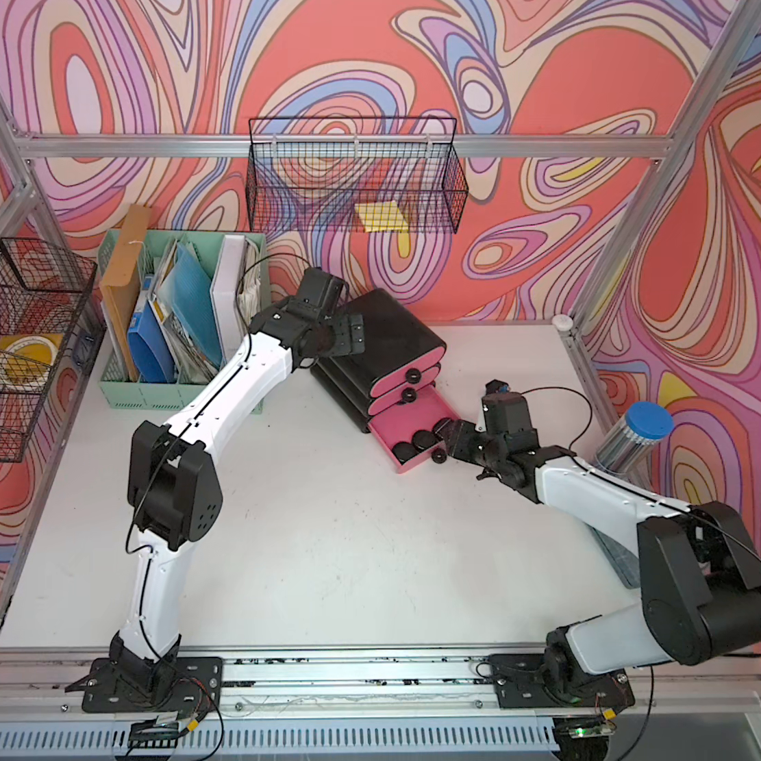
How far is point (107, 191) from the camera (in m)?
0.992
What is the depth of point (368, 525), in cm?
91.6
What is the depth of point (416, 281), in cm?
117.7
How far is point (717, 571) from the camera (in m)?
0.491
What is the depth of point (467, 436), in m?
0.841
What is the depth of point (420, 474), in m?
0.973
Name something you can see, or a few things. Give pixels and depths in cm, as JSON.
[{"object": "pink top drawer", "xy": [413, 374], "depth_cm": 92.9}, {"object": "brown cardboard folder", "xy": [121, 292], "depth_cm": 82.3}, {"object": "yellow sticky note pad", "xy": [383, 216], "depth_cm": 93.0}, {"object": "yellow tape roll", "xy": [23, 361], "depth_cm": 71.1}]
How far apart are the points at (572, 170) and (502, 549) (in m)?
0.728
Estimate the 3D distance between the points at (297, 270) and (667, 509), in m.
0.851
